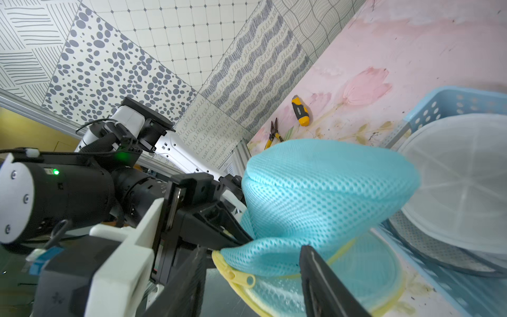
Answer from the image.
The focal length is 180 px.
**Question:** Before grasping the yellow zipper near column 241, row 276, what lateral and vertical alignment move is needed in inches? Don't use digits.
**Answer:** zero inches to the left, two inches down

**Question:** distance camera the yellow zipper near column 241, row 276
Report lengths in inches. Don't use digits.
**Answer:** five inches

